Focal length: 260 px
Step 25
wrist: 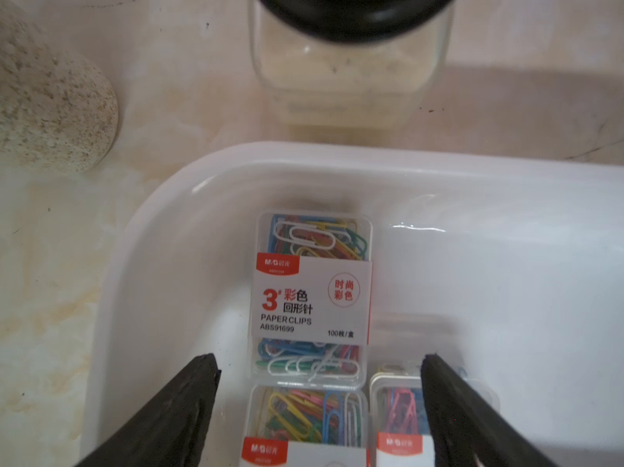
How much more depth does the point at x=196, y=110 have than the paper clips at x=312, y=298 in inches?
1.0
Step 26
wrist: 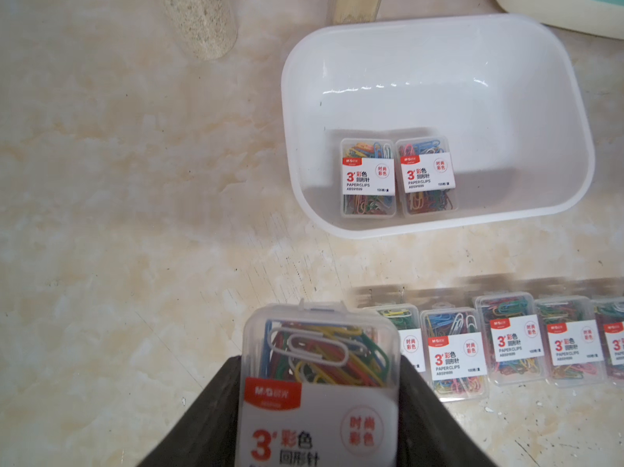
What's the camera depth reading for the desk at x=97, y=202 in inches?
9.7
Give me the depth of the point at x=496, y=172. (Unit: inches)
10.4
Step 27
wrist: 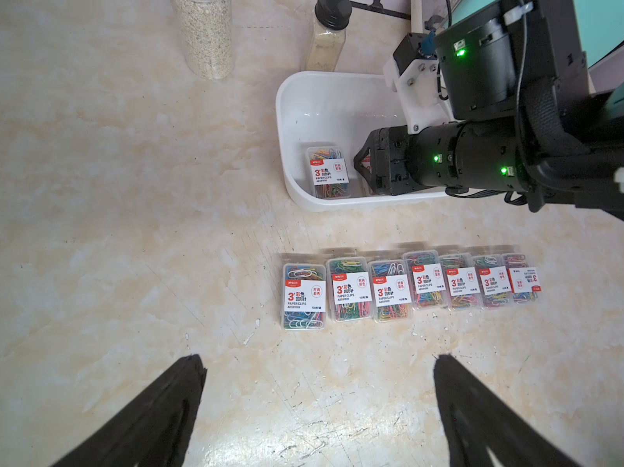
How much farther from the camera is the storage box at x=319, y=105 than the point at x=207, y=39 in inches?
2.7
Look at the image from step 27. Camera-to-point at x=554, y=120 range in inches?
6.1
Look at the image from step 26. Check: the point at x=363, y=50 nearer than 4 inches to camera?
no
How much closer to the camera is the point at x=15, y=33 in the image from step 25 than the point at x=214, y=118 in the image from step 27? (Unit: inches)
9.8
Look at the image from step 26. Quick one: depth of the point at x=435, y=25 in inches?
8.5
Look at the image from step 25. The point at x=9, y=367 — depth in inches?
5.5
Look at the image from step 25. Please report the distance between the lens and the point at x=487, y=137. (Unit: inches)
4.9
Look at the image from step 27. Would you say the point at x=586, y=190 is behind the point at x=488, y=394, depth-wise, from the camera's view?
yes
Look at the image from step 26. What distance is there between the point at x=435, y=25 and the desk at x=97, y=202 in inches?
13.2
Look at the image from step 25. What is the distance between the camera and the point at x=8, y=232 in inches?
5.5
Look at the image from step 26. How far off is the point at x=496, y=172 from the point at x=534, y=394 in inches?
7.8
